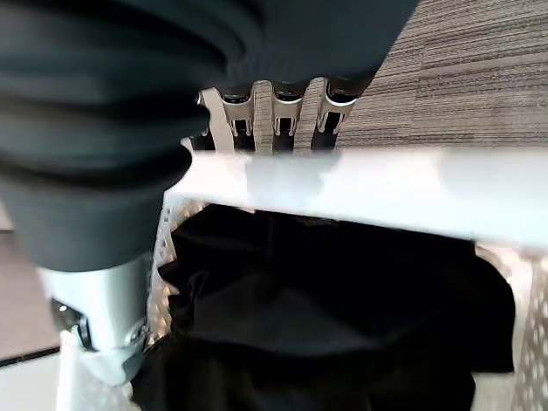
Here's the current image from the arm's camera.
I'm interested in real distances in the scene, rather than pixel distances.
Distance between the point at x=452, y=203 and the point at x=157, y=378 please 14.4 centimeters
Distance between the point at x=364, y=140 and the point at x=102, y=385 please 61.5 centimeters
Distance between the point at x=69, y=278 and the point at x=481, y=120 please 62.1 centimeters
